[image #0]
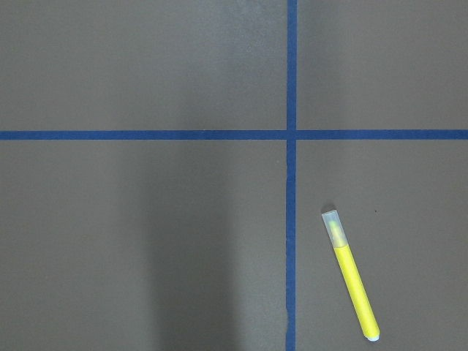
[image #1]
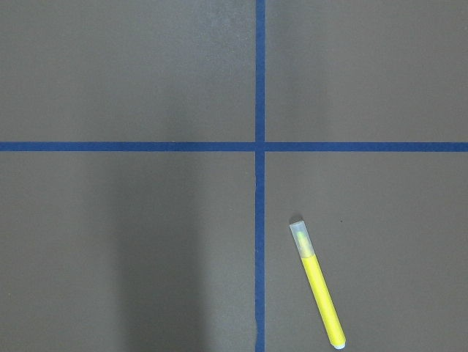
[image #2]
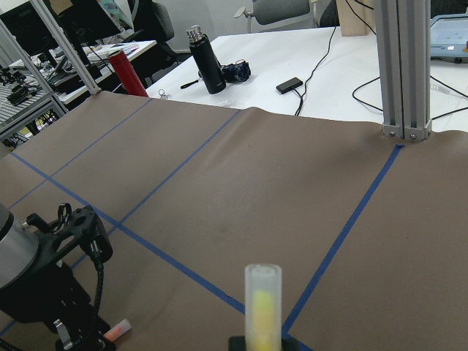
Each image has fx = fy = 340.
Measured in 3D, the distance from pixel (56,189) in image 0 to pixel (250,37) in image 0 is 26.7 centimetres.
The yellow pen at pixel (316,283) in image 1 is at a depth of 34.7 centimetres.
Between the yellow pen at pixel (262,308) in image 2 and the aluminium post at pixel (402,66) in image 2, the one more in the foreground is the yellow pen.
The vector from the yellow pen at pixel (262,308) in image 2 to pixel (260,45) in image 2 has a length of 140.4 centimetres.
